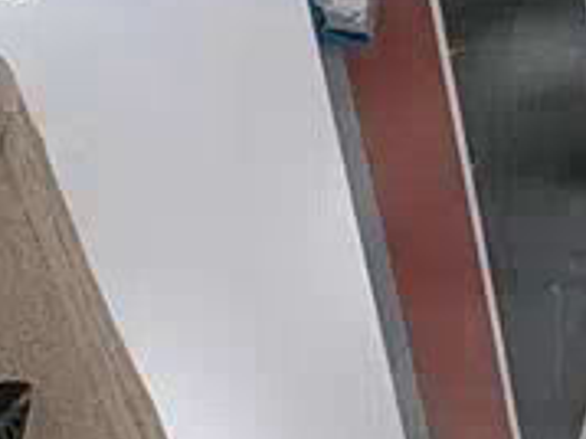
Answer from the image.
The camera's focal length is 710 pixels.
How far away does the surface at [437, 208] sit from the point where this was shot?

I'd say 2.79 m.

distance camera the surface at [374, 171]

2.35 m or so.

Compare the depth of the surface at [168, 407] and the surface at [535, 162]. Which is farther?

Probably the surface at [535, 162].

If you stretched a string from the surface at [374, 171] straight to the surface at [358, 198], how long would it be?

It comes to 0.16 m.

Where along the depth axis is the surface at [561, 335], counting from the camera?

4.32 m.

